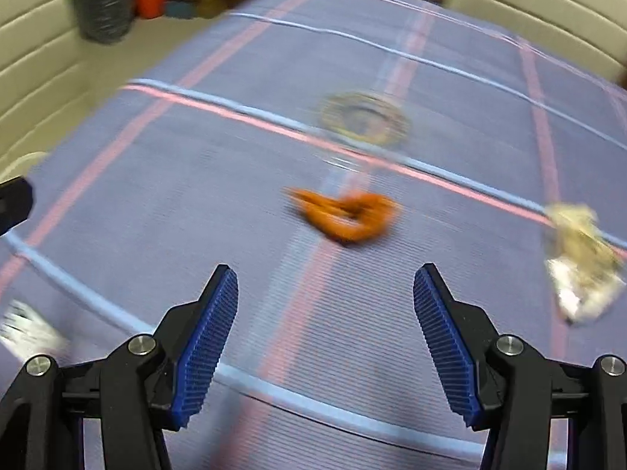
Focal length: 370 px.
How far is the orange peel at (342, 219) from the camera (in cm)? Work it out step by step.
Physical span ≈ 2.8 cm
Edge pixels: (342, 244), (343, 196)
Span in the image = √((343 − 342)² + (244 − 196)²) = 48 px
Depth = focal length × physical span ÷ span in the image = 370 × 2.8 ÷ 48 = 21.6 cm
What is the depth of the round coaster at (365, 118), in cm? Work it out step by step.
Physical span ≈ 6.9 cm
Edge pixels: (322, 108), (409, 127)
Span in the image = √((409 − 322)² + (127 − 108)²) = 89 px
Depth = focal length × physical span ÷ span in the image = 370 × 6.9 ÷ 89 = 28.7 cm
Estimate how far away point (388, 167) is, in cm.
24.8
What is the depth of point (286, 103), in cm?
28.1
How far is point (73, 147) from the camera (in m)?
0.225
